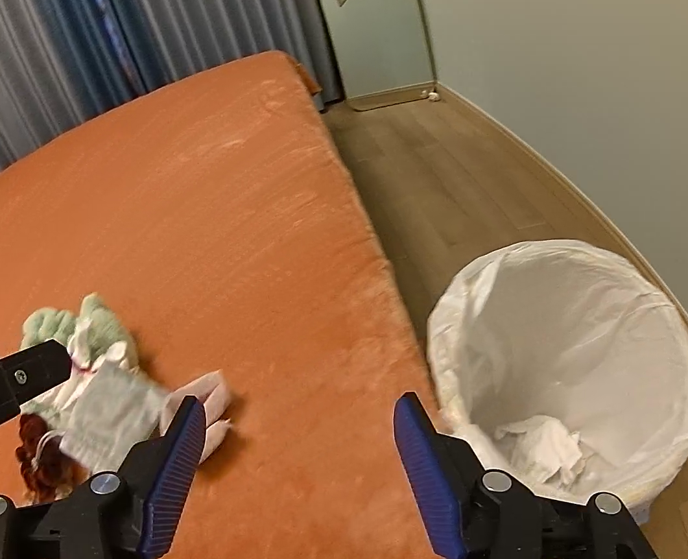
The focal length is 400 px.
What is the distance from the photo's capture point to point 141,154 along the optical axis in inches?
31.88

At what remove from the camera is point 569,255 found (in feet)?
1.15

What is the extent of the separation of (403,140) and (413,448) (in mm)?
1667

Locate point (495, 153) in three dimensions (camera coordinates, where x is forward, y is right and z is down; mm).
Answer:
(1449, 601, -495)

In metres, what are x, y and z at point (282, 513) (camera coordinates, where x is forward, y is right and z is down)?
(0.252, -0.041, 0.168)

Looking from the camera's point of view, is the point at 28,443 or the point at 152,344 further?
the point at 152,344

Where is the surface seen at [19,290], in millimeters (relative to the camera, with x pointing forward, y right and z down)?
(539, -567, 10)

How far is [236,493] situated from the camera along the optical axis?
267 mm

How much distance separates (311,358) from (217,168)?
0.44 meters

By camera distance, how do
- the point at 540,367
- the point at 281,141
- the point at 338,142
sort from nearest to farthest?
the point at 540,367, the point at 281,141, the point at 338,142

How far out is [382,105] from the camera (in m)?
1.93

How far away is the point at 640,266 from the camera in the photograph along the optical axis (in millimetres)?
893

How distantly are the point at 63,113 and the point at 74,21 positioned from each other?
20.35 inches

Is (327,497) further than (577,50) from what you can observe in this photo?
No

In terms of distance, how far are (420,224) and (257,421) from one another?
100.4cm

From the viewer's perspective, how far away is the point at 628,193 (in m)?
0.89

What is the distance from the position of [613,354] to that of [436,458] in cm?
38.7

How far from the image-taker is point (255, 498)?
0.26 metres

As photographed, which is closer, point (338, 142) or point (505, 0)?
point (505, 0)

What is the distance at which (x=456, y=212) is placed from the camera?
4.061ft

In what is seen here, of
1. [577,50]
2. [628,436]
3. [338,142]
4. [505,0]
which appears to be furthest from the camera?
[338,142]

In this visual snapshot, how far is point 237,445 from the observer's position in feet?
0.98

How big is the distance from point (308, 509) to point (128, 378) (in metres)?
0.18
